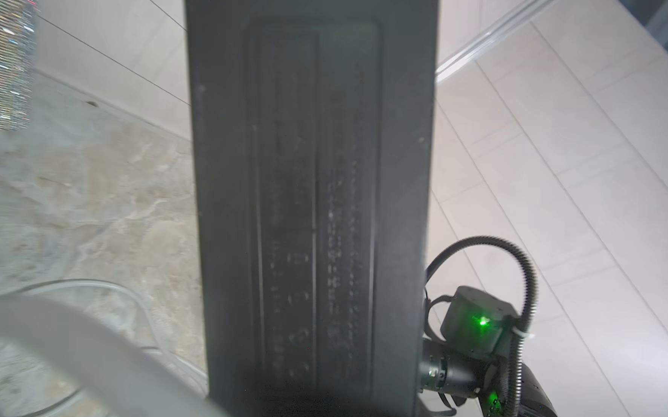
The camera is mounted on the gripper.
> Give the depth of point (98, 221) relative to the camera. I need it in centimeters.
33.8 centimeters
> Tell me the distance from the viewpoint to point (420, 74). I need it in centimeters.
6.0 centimeters
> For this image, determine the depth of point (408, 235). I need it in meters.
0.062 meters
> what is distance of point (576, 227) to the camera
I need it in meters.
0.621 meters
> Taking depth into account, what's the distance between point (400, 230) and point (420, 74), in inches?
1.3 inches
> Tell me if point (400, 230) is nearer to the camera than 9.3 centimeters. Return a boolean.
True
